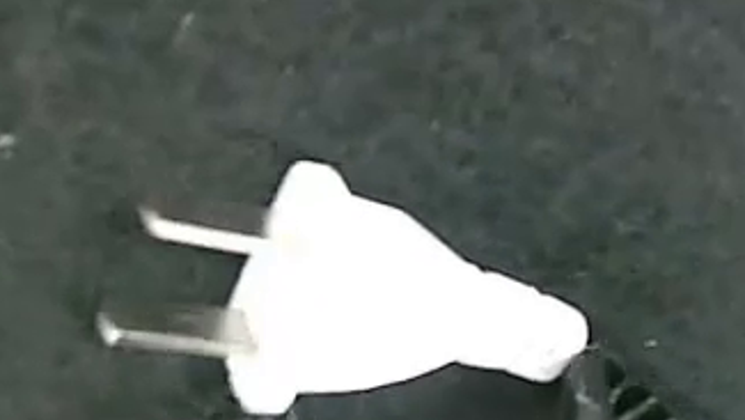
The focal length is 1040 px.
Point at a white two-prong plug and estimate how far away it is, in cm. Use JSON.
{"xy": [354, 299], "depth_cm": 10.7}
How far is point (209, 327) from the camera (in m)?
0.109
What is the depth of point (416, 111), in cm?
10.3
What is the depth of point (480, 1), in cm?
9.8
